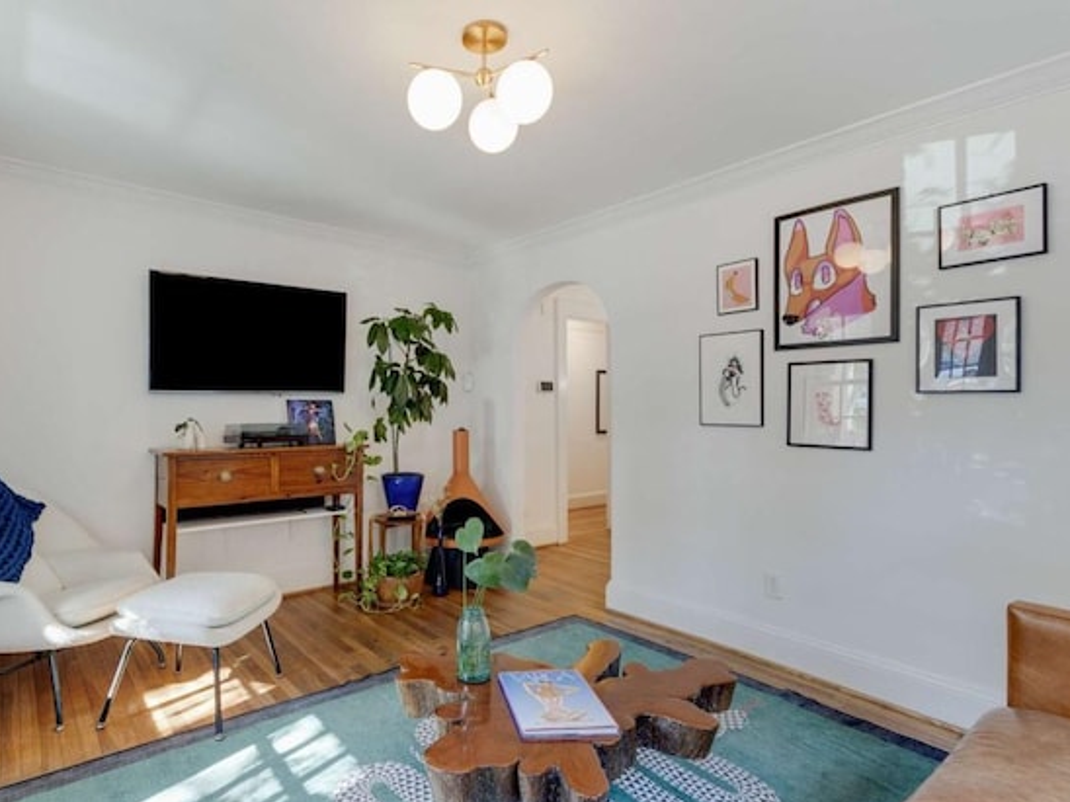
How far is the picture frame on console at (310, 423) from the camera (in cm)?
396.5
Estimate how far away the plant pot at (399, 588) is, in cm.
366.6
